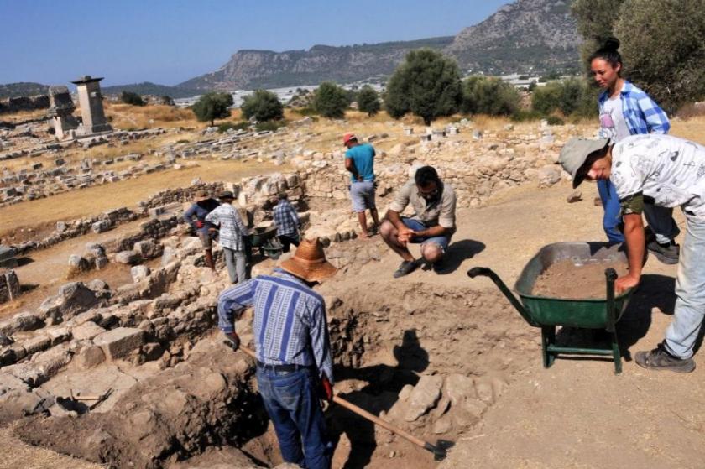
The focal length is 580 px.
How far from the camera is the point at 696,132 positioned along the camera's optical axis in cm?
1366

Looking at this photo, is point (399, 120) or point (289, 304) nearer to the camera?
point (289, 304)

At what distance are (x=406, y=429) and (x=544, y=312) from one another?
80.0 inches

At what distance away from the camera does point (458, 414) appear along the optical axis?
575cm

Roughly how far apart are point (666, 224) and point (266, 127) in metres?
32.6

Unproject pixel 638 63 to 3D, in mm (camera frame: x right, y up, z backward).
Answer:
(10055, 6024, -20391)

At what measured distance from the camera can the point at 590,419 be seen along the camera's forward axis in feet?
14.0

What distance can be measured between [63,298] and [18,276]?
4772 mm

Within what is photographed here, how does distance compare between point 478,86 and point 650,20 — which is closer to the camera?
point 650,20

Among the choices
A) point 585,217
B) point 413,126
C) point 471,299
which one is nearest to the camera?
point 471,299

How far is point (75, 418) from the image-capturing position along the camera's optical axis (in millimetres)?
4957

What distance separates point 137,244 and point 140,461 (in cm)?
970

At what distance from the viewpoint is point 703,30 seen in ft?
63.9

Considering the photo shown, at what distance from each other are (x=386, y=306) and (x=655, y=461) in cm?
385

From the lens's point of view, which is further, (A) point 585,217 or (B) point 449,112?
(B) point 449,112

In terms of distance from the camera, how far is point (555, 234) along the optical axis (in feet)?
26.0

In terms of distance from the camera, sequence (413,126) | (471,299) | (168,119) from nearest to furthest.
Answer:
(471,299) < (413,126) < (168,119)

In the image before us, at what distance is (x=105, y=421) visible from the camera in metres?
4.84

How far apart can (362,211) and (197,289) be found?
301 centimetres

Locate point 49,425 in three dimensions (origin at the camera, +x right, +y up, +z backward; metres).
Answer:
(-2.52, -1.59, -4.81)

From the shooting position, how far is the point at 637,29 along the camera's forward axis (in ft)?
65.9

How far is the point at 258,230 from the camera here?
11898 millimetres

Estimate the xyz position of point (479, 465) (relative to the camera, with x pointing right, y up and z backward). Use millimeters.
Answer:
(894, -1623, -4074)
